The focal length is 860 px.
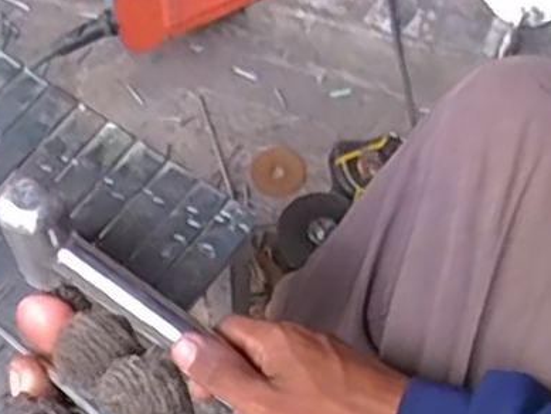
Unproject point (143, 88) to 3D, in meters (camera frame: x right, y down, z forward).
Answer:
(-0.162, -0.143, 1.064)

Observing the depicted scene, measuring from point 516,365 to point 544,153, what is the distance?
11.0 centimetres

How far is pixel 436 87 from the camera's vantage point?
102.0 centimetres

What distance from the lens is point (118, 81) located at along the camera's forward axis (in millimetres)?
1063

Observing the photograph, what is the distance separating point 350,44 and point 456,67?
0.395 feet

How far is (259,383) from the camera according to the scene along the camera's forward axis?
0.431m

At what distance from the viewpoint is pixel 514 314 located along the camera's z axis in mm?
455

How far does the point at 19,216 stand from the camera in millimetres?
444

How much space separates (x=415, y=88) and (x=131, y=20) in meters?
0.334

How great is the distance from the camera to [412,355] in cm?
48.1

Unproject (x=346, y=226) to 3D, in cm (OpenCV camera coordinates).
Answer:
(5.0, 1.5, 63.3)

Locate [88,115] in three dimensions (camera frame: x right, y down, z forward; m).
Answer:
(-0.127, -0.062, 0.585)

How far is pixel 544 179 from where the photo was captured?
46.7 cm

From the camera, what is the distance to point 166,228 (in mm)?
548

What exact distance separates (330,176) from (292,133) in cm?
7.3

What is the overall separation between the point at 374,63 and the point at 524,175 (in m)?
0.592

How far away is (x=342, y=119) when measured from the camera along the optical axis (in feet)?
3.474

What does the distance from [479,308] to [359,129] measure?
594mm
